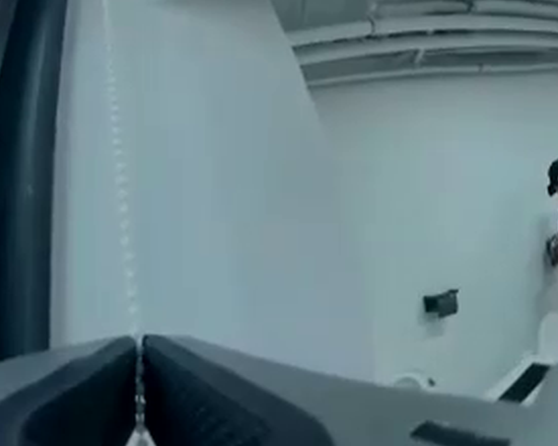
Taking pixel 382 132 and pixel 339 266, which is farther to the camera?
pixel 382 132

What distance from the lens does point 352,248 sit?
0.751 ft

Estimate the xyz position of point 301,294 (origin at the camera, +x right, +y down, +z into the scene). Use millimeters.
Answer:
(16, 48, 219)

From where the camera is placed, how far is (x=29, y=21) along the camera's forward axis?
200 mm

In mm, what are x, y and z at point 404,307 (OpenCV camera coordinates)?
(713, 459, 1816)

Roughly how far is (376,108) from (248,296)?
222.5cm

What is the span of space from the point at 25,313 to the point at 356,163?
199.6 cm

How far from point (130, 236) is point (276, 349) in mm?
133

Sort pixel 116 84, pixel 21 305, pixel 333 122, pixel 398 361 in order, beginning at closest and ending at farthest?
pixel 21 305, pixel 116 84, pixel 398 361, pixel 333 122

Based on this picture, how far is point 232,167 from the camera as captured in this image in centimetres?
23.3

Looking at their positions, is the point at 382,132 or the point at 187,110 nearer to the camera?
the point at 187,110

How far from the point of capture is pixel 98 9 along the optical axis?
10.25 inches

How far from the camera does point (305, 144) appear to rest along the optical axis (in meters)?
0.242

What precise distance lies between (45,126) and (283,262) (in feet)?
0.742

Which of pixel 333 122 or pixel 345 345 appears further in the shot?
pixel 333 122

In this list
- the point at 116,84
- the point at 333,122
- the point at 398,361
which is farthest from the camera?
the point at 333,122

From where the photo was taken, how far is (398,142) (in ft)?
6.926

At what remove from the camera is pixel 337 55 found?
189.3 centimetres

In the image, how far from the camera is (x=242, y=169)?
0.234m

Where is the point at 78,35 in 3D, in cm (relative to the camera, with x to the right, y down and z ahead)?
(-20.2, -21.2, 24.7)

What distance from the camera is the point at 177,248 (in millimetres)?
215

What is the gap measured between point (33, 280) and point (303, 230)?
198 mm

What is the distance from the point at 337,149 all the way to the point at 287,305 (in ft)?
6.190
